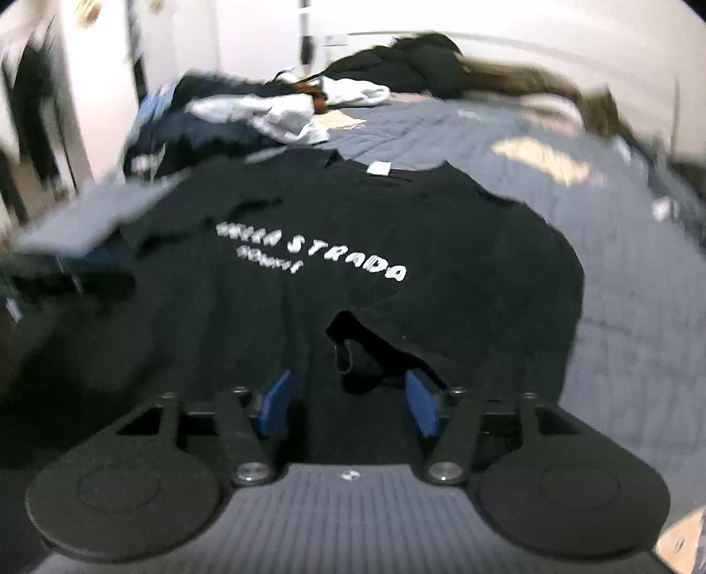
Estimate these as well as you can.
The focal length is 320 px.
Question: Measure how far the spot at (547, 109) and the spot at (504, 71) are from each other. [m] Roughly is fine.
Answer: Estimated: 0.21m.

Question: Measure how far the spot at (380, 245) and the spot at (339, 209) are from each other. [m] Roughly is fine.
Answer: Estimated: 0.08m.

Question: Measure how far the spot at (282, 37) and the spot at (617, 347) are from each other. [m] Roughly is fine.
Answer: Estimated: 2.22m.

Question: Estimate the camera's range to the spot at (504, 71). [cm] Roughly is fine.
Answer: Somewhere near 91cm.

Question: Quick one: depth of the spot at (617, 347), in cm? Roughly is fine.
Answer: Maybe 19cm.

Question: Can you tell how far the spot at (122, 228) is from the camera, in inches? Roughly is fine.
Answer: Close to 13in.

